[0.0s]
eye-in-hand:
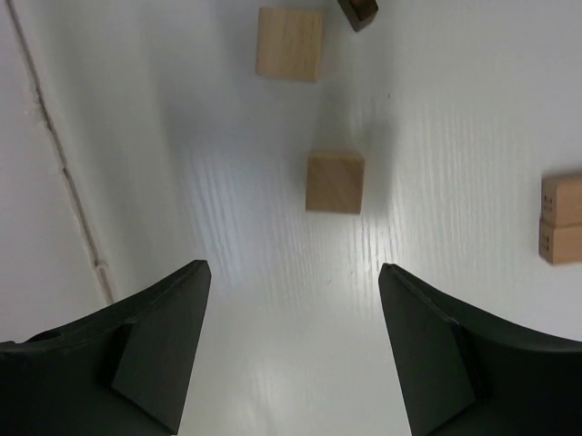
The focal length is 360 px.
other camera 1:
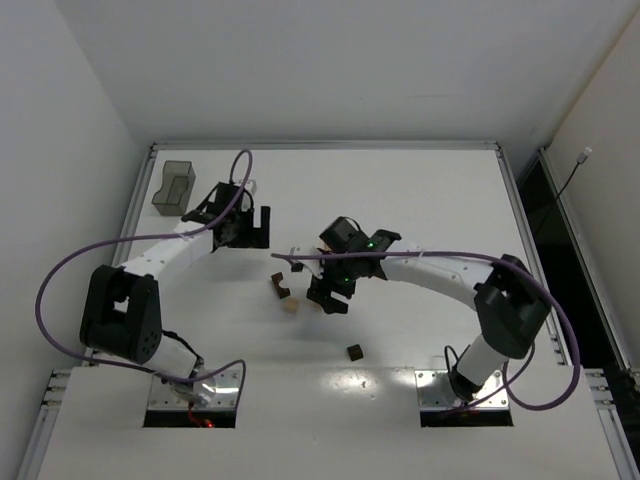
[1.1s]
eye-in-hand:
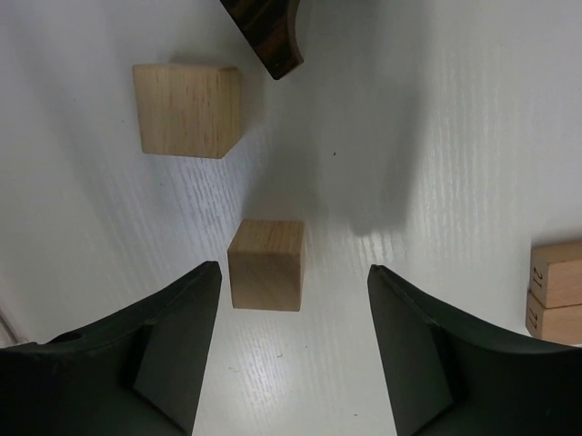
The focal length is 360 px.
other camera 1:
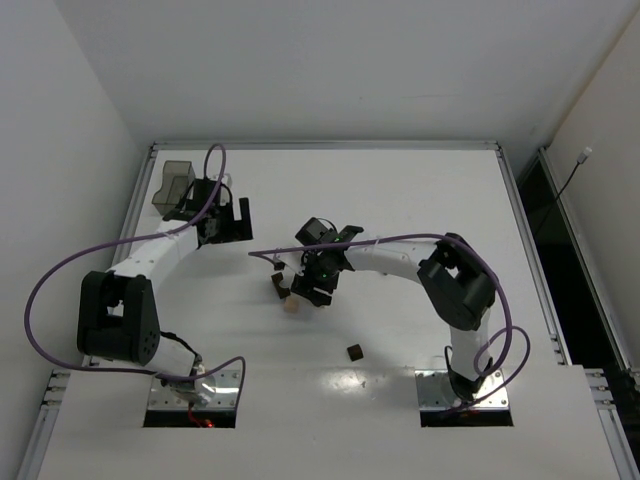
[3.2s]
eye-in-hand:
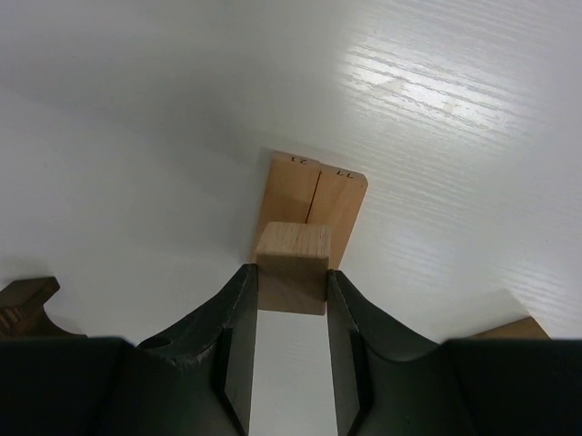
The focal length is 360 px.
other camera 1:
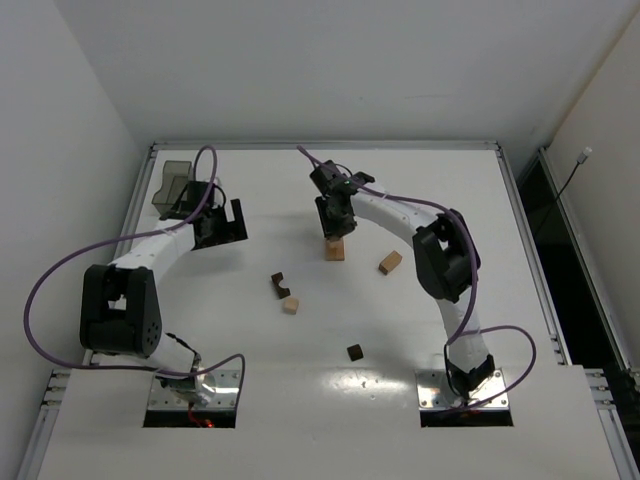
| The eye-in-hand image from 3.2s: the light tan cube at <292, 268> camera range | 14.0 centimeters |
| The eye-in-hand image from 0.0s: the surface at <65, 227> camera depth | 23.2 centimeters |
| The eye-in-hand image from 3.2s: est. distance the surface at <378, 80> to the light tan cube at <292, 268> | 9.8 centimeters |
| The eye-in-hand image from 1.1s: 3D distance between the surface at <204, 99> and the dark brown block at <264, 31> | 2.9 centimeters |
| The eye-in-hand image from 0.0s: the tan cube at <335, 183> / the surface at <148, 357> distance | 12.4 centimeters |
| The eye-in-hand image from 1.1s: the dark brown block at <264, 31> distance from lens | 10.8 centimeters |
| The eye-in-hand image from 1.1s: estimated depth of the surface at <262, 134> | 14.9 centimeters |
